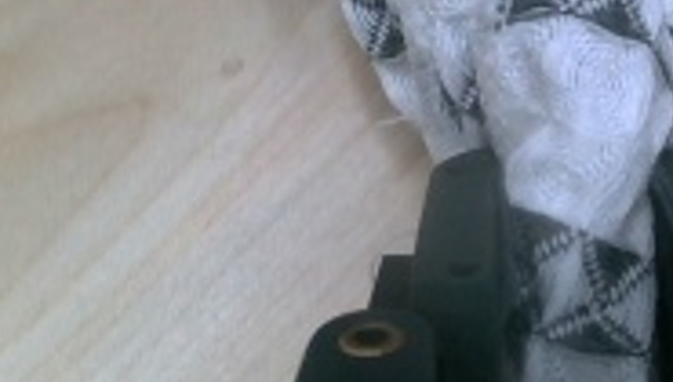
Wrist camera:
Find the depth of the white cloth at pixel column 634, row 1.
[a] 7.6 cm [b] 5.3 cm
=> [a] 7.6 cm
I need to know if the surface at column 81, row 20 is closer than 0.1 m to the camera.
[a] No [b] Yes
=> [a] No
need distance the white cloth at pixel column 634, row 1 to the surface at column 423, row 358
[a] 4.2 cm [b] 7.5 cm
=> [a] 4.2 cm
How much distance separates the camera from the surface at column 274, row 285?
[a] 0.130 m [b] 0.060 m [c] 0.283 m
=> [a] 0.130 m
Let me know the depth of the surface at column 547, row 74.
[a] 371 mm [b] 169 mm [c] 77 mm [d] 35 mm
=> [c] 77 mm
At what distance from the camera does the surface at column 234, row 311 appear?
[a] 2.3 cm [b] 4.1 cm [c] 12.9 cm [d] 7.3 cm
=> [c] 12.9 cm
